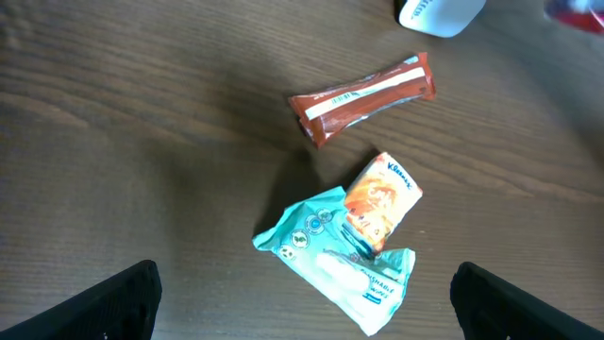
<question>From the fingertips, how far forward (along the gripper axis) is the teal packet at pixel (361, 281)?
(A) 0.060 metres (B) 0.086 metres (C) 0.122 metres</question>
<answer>B</answer>
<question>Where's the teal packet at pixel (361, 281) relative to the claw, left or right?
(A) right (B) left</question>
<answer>A</answer>
